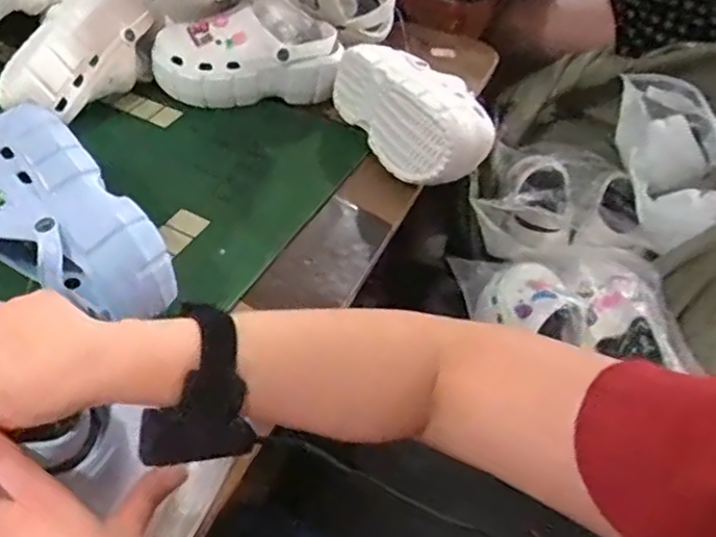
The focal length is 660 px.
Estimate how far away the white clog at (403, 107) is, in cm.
76.8
